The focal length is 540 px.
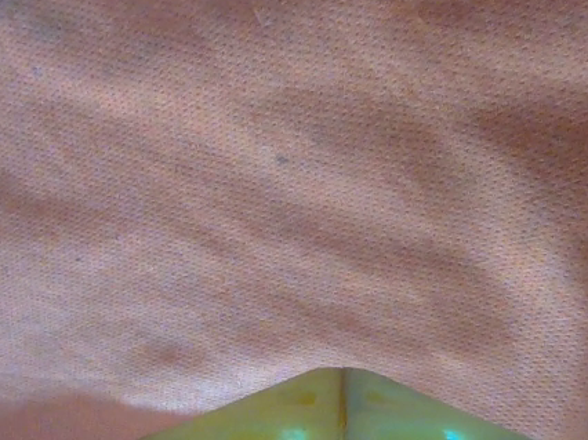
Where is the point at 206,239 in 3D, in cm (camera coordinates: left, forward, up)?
(2.0, 13.0, -0.4)

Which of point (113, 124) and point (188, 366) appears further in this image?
point (188, 366)

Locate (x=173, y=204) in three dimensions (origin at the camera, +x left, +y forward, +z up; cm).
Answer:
(2.8, 12.8, 0.4)

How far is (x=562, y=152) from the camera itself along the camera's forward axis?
96mm

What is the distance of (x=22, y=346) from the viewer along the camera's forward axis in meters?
0.170

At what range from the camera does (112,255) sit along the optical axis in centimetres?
14.1

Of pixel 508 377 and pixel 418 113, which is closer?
pixel 418 113

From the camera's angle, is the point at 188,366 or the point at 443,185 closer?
the point at 443,185

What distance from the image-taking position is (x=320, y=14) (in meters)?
0.098

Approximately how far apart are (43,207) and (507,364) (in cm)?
11.9

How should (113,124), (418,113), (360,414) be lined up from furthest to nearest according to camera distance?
(113,124)
(418,113)
(360,414)

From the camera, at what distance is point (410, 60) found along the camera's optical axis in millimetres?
97

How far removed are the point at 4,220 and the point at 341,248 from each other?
0.294 ft

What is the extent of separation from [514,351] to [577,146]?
0.162 feet

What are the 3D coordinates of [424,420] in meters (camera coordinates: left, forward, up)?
(-0.017, 0.072, -0.027)

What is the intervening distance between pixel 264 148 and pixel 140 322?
0.066m

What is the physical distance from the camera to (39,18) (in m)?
0.116

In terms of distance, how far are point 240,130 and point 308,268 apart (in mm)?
35

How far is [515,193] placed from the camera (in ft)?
0.336

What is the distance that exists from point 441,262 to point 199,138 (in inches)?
2.30

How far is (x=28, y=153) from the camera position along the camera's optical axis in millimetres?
134

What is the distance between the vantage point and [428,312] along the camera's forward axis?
0.122 metres

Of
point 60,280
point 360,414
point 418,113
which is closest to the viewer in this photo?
point 360,414
